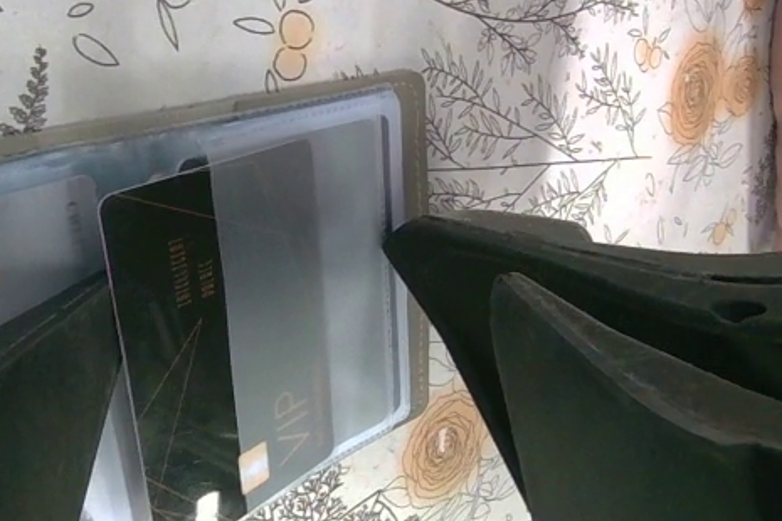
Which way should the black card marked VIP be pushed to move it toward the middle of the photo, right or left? right
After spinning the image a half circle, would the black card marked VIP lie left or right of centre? right
